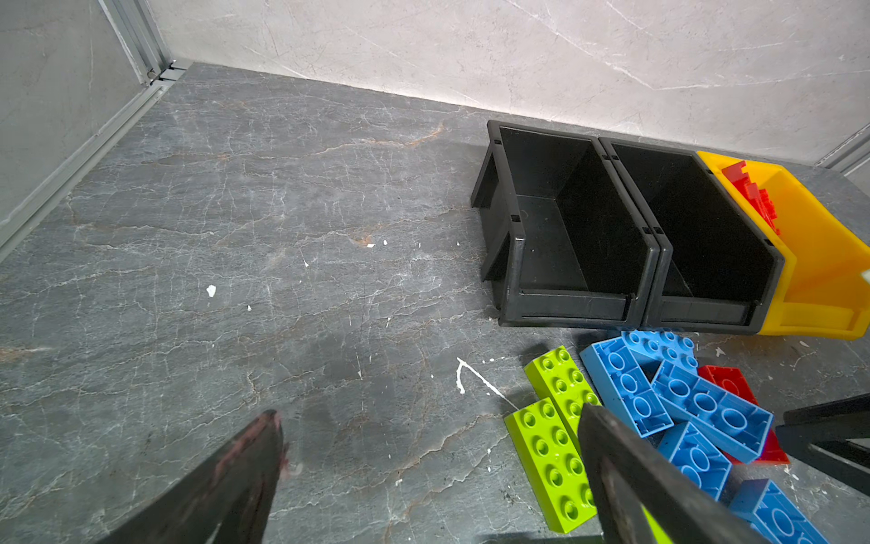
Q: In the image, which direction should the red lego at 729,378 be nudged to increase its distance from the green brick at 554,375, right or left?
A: right
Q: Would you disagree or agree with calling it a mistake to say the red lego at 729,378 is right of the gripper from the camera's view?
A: disagree
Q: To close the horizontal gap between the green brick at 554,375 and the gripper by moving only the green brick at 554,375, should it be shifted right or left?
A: left
